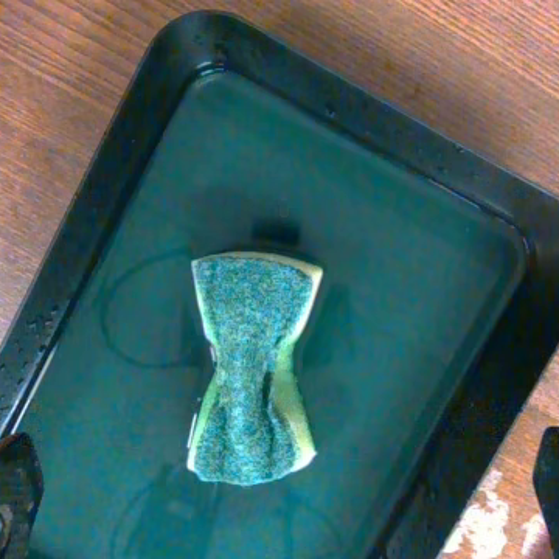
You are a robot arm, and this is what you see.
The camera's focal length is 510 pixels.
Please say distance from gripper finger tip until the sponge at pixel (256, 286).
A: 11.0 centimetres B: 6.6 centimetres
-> A
